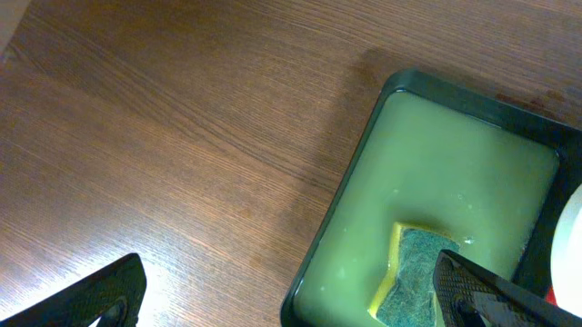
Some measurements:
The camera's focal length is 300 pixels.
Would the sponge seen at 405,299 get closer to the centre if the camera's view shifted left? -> No
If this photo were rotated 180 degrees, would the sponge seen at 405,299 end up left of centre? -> Yes
